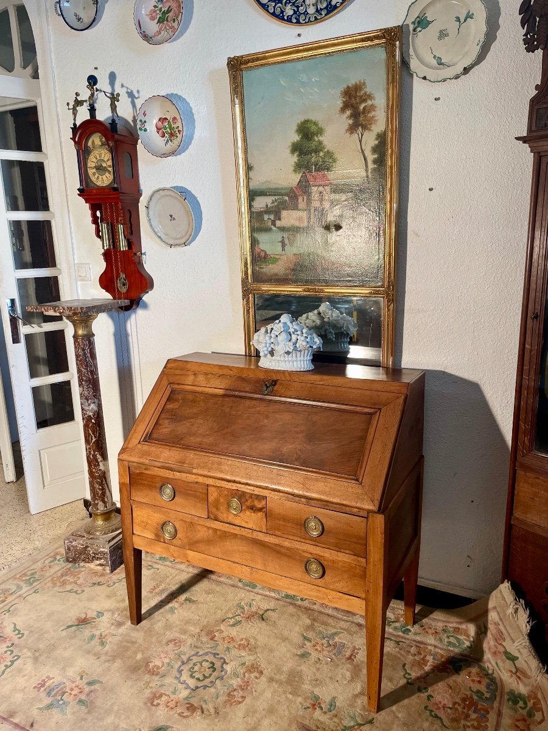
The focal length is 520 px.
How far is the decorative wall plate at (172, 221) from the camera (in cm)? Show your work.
Opposite edges: (169, 187), (170, 247)
Real size ≈ 31.2 cm
Size in pixels = √((170 - 169)² + (247 - 187)²) = 60 px
Distance from the camera = focal length · real size / size in pixels = 520 · 31.2 / 60 = 270.4 cm
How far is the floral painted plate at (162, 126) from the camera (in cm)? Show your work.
Opposite edges: (160, 95), (160, 158)
Real size ≈ 30.9 cm
Size in pixels = 158 - 95 = 63 px
Distance from the camera = focal length · real size / size in pixels = 520 · 30.9 / 63 = 255.0 cm
